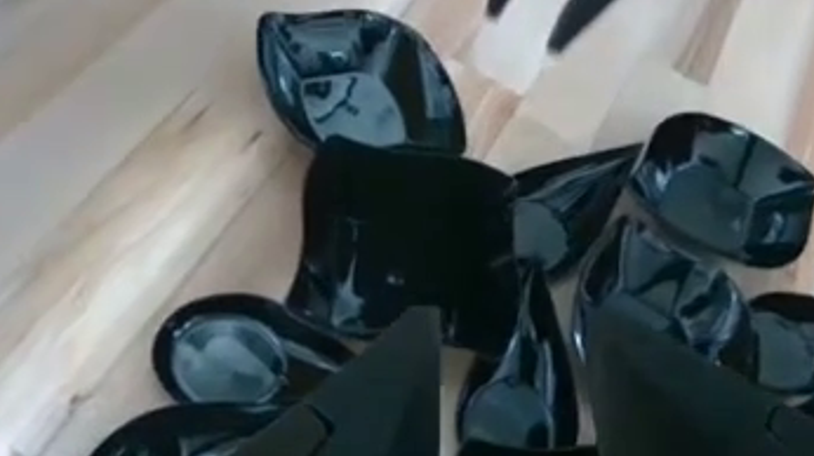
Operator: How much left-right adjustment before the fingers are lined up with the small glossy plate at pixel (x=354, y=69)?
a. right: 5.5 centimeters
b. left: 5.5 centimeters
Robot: b. left: 5.5 centimeters
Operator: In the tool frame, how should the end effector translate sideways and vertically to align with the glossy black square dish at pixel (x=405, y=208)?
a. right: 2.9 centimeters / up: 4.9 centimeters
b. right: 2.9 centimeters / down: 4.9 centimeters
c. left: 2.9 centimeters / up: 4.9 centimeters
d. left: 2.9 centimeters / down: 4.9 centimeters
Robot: d. left: 2.9 centimeters / down: 4.9 centimeters
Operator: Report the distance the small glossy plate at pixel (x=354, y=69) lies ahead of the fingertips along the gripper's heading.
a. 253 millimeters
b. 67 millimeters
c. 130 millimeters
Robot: a. 253 millimeters
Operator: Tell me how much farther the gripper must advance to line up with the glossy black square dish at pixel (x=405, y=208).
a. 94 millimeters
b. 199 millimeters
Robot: b. 199 millimeters
